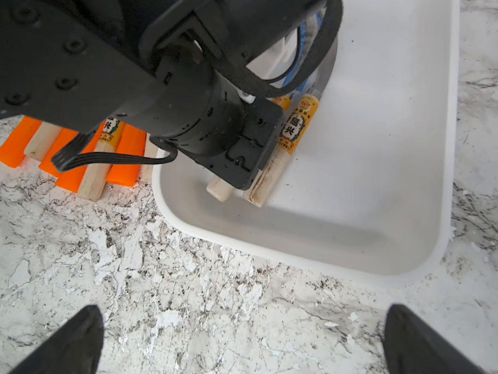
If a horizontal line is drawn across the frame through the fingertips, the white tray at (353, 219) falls above it.
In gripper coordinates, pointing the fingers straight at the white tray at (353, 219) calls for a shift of 12 cm right and 10 cm down.
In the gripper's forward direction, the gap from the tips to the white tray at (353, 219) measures 18 cm.
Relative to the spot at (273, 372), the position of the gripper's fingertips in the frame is higher.
